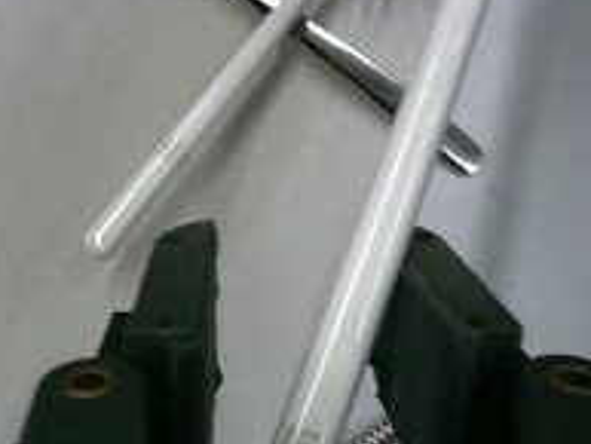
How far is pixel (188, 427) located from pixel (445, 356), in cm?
3.0cm
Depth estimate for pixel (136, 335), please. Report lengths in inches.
2.9in
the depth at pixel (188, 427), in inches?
2.9in
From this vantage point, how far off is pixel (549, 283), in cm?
16.3cm
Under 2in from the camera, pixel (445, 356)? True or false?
False
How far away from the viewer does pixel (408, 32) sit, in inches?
7.5in
